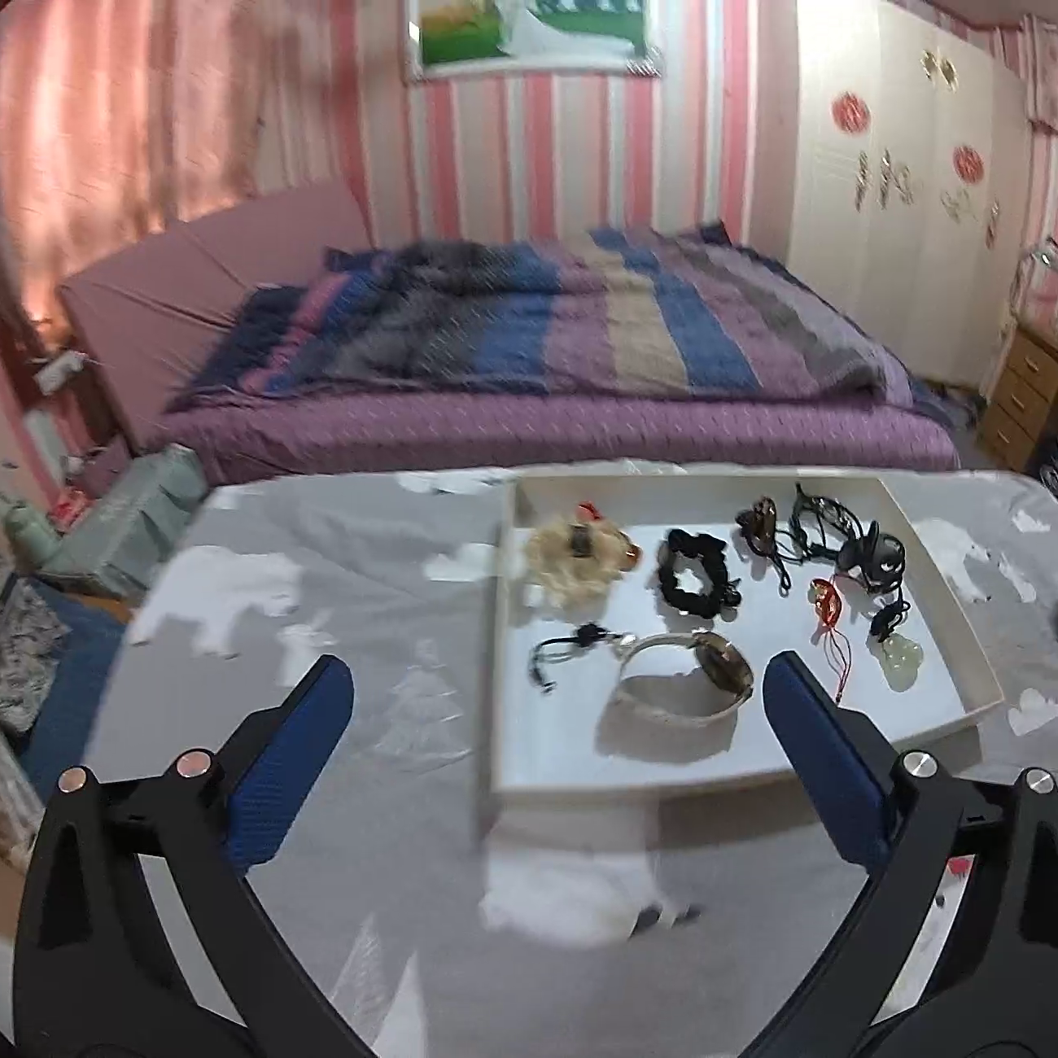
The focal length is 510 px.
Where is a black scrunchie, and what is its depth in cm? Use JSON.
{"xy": [706, 548], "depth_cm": 35.6}
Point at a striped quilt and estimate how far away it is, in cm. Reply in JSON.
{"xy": [620, 313], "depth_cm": 137.3}
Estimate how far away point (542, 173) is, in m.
2.262
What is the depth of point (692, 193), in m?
2.294
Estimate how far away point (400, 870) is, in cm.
20.7
